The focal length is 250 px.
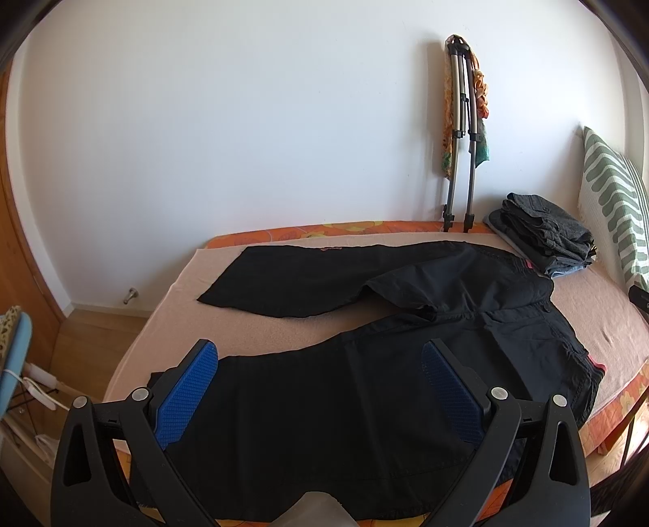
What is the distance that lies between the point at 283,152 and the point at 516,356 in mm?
614

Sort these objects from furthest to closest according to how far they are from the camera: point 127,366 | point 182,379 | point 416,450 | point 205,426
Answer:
point 127,366 → point 205,426 → point 416,450 → point 182,379

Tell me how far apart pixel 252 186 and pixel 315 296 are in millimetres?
373

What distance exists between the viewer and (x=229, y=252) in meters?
0.586

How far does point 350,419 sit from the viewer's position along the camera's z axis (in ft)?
0.715

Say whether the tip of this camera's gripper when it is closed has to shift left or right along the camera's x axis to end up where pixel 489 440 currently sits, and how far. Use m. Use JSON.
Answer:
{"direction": "right", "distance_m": 0.046}

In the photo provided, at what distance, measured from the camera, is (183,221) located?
0.676 meters

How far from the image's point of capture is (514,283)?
332 millimetres

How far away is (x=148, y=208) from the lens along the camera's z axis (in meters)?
0.650

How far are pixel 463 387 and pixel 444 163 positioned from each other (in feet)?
1.935

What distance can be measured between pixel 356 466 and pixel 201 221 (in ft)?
2.316

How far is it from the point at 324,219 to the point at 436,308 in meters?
0.425

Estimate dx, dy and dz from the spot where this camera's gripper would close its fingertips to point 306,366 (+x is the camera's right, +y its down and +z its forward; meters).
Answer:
(-0.016, 0.082, 0.155)

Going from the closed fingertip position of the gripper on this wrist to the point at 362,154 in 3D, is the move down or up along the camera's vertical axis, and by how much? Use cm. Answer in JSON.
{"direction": "up", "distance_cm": 30.7}

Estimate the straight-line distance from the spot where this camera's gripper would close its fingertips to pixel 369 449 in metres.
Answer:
0.152

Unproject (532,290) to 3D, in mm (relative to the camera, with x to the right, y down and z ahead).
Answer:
(368, 38, 316)

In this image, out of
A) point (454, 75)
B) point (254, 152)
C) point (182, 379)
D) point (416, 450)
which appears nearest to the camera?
point (182, 379)

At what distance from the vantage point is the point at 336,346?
0.992 ft

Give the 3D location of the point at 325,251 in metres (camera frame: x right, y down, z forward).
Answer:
(0.011, -0.036, 0.520)

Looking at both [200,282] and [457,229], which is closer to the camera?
[200,282]

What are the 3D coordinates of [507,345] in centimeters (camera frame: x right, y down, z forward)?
(25.0, 10.3, 25.4)

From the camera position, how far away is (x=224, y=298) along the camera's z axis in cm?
42.4

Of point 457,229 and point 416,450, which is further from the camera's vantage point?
point 457,229

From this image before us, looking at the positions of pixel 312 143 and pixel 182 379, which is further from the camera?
pixel 312 143

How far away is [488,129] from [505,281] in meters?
0.430

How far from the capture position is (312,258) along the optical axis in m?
0.500

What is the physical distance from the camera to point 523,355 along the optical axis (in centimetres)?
23.8
